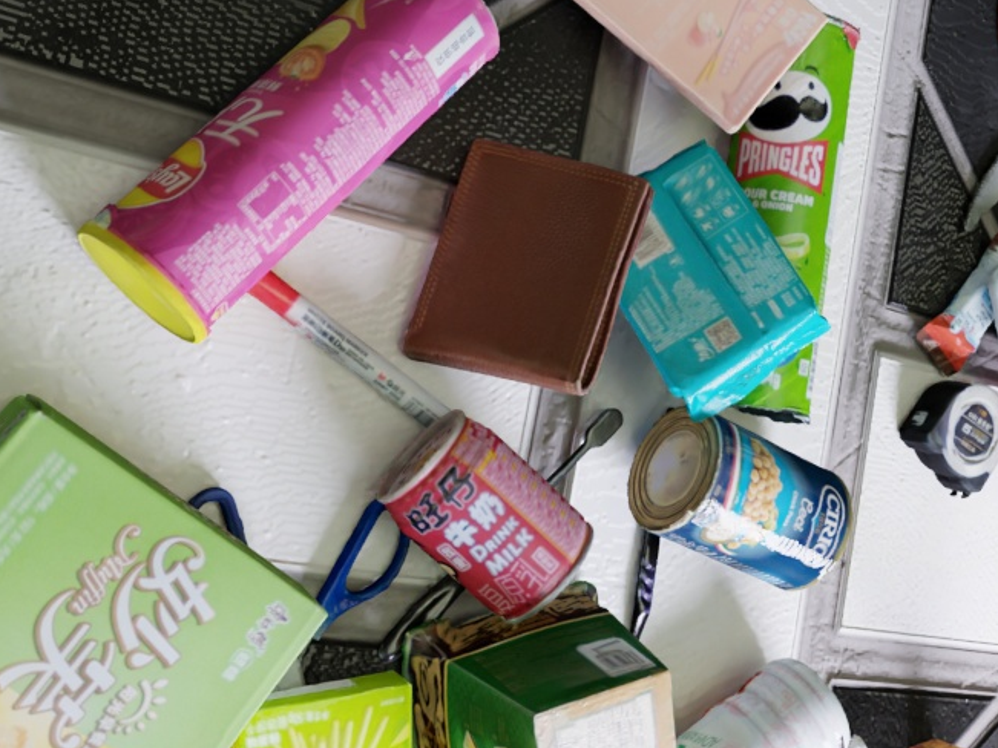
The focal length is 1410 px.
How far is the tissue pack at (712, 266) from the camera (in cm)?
76.2
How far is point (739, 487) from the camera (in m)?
0.76
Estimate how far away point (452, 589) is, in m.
0.74
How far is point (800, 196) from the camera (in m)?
0.79
